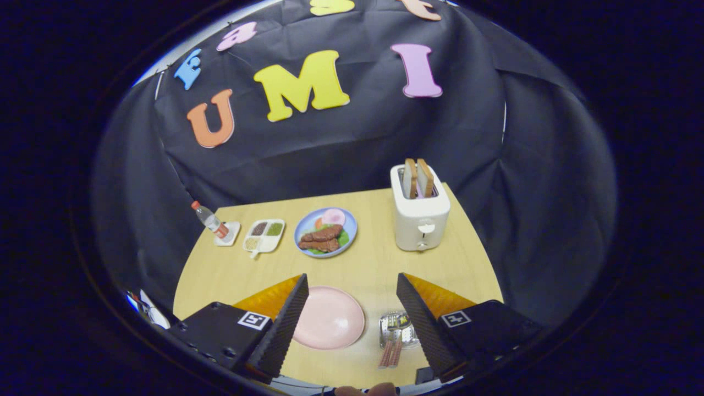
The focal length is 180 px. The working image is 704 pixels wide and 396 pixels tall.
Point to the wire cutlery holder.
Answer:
[396,328]

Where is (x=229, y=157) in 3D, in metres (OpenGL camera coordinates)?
(-0.611, 0.243, -0.661)

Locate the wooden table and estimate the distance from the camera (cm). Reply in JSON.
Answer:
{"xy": [373, 264], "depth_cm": 43.7}

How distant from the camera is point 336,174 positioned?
75.6 cm

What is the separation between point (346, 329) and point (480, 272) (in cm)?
36.7

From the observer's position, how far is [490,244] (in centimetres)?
78.7

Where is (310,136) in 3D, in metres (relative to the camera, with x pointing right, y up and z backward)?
(-0.183, 0.296, -0.637)

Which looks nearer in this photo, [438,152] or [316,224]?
[316,224]

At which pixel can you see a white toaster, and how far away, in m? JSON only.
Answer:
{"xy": [419, 215], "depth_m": 0.350}

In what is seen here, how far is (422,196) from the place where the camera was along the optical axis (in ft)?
1.388

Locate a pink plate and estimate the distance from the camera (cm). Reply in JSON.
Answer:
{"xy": [329, 318], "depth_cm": 31.6}

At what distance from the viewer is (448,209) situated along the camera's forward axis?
13.45 inches

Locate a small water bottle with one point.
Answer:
(209, 219)

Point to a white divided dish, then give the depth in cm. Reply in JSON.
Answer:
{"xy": [264, 235], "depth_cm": 54.9}

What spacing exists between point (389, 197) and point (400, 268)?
328 mm

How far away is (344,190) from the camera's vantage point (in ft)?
2.660

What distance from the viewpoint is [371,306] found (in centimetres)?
33.8

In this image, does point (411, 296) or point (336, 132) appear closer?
point (411, 296)

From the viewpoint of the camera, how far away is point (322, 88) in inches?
20.12

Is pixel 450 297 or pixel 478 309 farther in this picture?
pixel 450 297

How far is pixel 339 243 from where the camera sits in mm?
494

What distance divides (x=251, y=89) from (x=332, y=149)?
48.1cm

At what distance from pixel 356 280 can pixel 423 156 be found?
61.1 cm
